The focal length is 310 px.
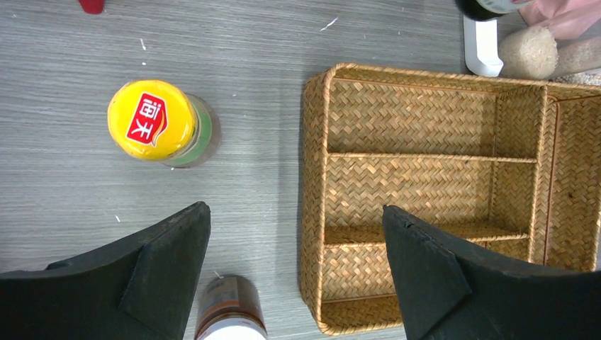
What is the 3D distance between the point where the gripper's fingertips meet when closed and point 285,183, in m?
0.179

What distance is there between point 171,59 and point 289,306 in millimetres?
285

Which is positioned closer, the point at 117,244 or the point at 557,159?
the point at 117,244

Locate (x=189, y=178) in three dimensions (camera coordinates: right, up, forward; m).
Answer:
(-0.110, -0.007, 0.304)

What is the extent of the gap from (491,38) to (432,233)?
1.159 ft

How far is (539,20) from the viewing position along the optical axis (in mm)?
373

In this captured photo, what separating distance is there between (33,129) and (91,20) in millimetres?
110

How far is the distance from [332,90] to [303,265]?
18.8 centimetres

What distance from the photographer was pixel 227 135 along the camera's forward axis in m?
0.309

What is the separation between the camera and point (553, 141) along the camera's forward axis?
1.330 ft

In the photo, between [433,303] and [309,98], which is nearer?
[433,303]

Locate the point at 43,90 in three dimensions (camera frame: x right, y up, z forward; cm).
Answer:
(-22.7, 7.2, 26.8)

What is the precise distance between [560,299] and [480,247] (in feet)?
0.142

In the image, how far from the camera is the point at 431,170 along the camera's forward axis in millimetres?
369

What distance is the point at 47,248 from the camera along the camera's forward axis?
0.916 ft

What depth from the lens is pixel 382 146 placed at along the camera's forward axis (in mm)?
350

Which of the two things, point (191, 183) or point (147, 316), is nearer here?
point (147, 316)

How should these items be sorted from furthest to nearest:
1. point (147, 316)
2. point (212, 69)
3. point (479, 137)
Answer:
point (479, 137)
point (212, 69)
point (147, 316)

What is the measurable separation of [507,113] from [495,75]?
50 mm

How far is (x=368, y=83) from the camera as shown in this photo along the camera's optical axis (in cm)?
33.9

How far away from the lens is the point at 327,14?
0.323 m

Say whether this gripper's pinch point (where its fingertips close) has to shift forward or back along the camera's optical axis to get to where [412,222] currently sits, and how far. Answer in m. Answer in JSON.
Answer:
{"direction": "back", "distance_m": 0.037}

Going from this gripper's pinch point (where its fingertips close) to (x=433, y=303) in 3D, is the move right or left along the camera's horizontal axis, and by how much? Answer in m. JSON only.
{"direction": "right", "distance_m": 0.043}

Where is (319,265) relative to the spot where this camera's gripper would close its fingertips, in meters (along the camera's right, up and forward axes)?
(0.020, -0.067, 0.130)

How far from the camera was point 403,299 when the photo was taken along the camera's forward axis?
0.119m

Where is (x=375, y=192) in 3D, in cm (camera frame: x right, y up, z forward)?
(8.7, -2.3, 35.4)

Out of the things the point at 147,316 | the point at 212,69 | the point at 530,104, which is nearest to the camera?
the point at 147,316
